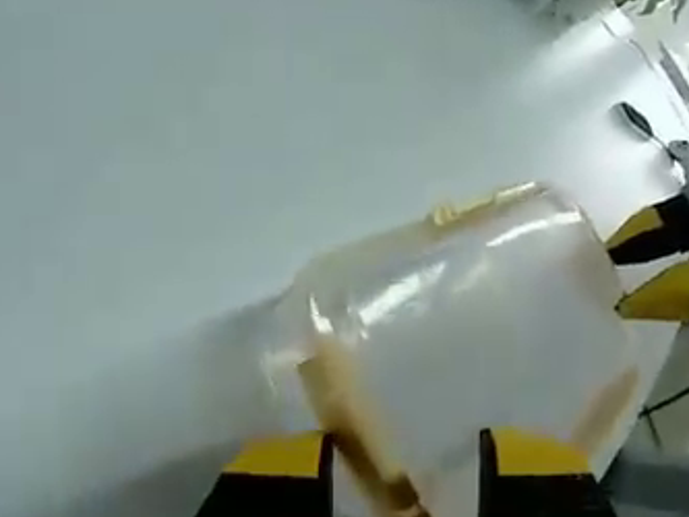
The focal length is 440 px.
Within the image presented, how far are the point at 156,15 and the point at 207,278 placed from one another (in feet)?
0.54

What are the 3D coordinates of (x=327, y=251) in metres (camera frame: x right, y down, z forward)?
(-0.008, -0.003, 0.215)

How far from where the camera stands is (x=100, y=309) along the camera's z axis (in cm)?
15.4

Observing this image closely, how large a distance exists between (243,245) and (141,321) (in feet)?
0.19

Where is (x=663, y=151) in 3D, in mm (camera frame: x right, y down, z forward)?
(569, -188, 620)

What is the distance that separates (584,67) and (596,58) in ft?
0.37

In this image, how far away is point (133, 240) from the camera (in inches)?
6.72

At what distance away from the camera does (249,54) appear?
0.24m

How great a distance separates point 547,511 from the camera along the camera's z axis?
69mm

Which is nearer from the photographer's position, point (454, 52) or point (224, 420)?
point (224, 420)

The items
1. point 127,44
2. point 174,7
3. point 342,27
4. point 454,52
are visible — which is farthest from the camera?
point 454,52

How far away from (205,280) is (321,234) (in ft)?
0.21

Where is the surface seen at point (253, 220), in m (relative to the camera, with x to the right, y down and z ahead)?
(-0.043, -0.017, 0.202)

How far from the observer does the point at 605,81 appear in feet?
1.91

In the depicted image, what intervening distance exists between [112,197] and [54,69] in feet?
0.28

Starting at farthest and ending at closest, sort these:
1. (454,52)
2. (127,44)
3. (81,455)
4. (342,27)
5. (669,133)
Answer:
(669,133)
(454,52)
(342,27)
(127,44)
(81,455)

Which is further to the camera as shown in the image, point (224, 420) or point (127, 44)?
point (127, 44)

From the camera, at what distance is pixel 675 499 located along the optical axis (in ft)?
0.70

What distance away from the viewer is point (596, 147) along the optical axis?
17.30 inches

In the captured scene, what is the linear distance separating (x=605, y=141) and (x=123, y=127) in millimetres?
521

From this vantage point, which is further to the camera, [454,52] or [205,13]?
[454,52]

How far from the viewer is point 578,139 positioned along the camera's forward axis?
0.42m

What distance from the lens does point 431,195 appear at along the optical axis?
0.871 feet
